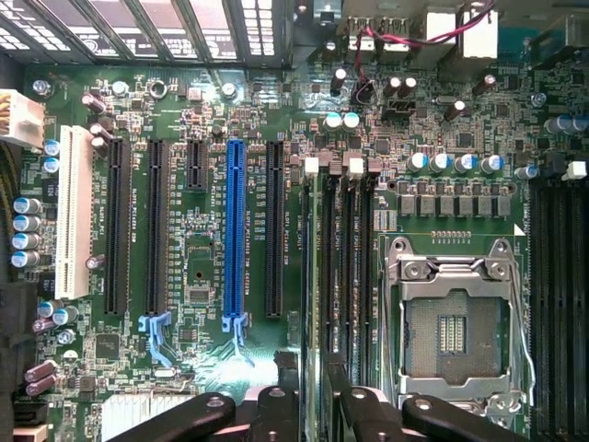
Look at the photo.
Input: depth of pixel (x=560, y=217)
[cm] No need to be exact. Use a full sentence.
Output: The camera sees pixel (x=560, y=217) at a depth of 20 centimetres.
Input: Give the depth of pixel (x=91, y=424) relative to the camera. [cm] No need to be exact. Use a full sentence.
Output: In this image, the depth of pixel (x=91, y=424) is roughly 19 centimetres.
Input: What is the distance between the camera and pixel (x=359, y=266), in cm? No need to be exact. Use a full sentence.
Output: Measured from the camera, pixel (x=359, y=266) is 19 centimetres away.
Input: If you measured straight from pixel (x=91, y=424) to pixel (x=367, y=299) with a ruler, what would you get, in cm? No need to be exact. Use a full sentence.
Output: The straight-line distance between pixel (x=91, y=424) and pixel (x=367, y=299) is 16 centimetres.
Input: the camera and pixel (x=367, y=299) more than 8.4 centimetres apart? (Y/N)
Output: Y
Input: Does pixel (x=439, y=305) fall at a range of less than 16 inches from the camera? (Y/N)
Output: Y
